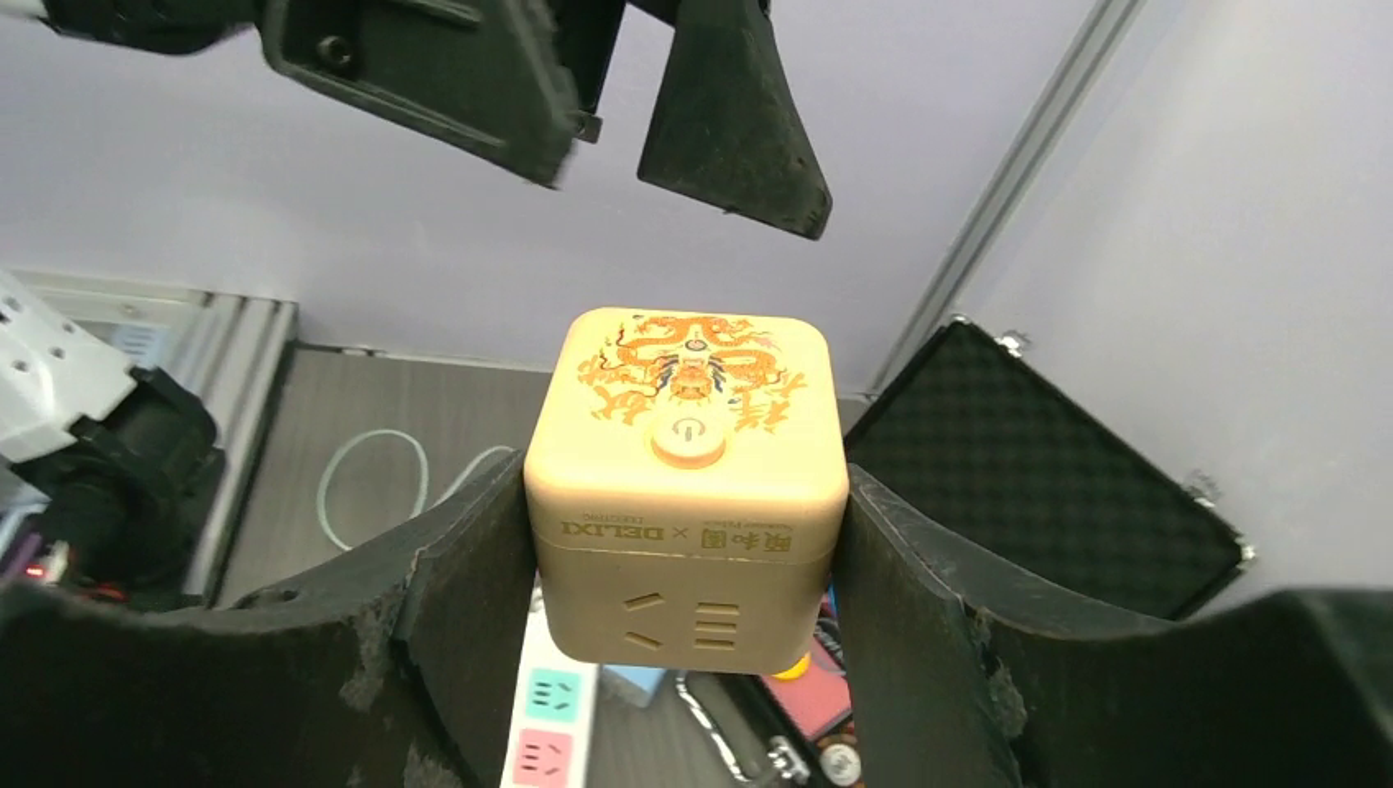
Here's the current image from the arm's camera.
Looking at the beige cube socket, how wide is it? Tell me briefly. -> My estimate is 0.054 m.
